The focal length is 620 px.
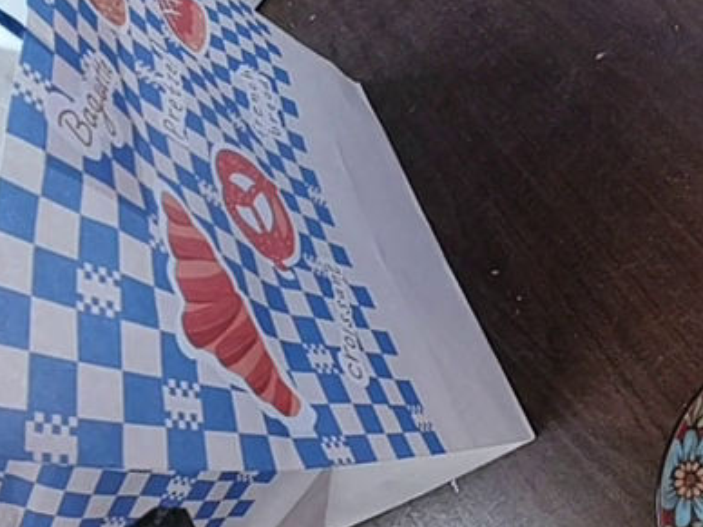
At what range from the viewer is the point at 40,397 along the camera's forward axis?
0.362 ft

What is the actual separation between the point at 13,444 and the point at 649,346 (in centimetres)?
28.8

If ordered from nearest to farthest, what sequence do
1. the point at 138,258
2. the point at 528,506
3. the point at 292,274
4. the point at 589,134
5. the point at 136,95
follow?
the point at 138,258 < the point at 136,95 < the point at 292,274 < the point at 528,506 < the point at 589,134

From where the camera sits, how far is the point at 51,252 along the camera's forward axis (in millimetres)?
125

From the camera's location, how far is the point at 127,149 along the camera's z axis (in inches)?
6.57

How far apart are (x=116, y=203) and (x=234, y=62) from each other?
0.549 feet

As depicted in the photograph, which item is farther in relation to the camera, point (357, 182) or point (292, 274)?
point (357, 182)

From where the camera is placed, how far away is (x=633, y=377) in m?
0.292

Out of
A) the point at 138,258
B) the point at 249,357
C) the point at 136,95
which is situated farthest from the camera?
the point at 136,95

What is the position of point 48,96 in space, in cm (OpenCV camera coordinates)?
(-7.6, -3.9, 13.7)

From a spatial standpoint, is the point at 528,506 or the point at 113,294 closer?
the point at 113,294

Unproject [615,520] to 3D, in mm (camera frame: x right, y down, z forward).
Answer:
(131, 135, 277)

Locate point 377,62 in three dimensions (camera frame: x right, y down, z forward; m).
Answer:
(0.017, -0.148, 0.437)

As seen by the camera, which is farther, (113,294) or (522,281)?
(522,281)

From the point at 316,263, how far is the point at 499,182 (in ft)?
0.526

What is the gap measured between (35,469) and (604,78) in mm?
354

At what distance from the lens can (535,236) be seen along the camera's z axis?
34.0 cm

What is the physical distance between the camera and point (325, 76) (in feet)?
1.233

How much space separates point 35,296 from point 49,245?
13 mm

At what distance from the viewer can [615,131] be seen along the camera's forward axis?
1.078 feet

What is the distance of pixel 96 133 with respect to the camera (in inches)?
6.03

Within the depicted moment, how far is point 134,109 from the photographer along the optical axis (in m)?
0.189

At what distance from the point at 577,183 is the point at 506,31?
126mm
